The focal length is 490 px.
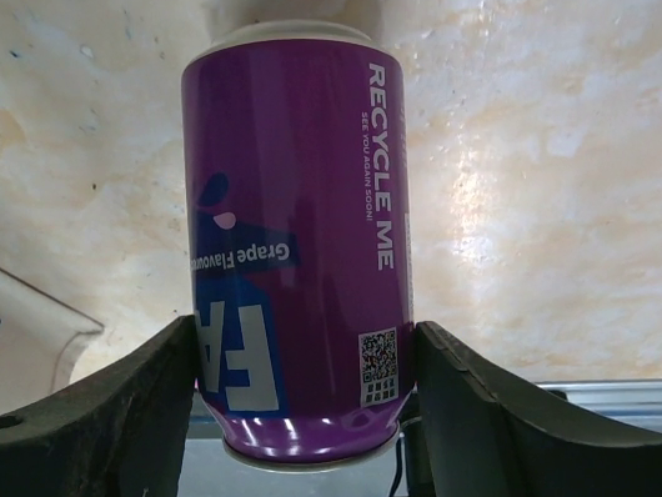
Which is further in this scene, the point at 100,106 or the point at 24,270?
the point at 24,270

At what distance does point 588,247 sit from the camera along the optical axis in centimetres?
24.2

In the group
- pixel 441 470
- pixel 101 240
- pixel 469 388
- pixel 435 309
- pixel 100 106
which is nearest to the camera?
pixel 469 388

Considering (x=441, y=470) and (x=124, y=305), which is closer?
(x=441, y=470)

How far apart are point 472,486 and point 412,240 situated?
0.16m

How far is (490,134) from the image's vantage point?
0.19 m

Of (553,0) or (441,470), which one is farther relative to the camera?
(553,0)

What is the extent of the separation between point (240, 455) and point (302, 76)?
93 mm

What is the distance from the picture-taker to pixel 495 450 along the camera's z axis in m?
0.08

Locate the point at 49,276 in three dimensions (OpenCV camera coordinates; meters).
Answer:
(-0.164, 0.016, 0.281)

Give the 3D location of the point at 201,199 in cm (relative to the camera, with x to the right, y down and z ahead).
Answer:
(-3.2, -1.2, 12.0)

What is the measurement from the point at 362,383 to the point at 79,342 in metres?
0.28

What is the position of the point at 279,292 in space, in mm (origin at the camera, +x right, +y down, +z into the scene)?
(-12, 10, 113)

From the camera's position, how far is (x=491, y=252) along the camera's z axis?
24.7 cm

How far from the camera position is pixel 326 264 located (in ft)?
0.37

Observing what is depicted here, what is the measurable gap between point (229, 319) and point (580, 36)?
13.9cm

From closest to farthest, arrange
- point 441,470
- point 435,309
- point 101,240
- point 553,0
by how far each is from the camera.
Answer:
point 441,470
point 553,0
point 101,240
point 435,309

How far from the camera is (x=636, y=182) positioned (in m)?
0.21

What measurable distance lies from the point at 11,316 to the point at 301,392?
25.8 cm

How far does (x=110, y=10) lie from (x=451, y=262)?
0.19 metres

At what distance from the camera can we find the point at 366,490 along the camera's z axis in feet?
2.26

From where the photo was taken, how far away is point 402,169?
0.434 feet

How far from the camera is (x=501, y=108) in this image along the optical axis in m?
0.18
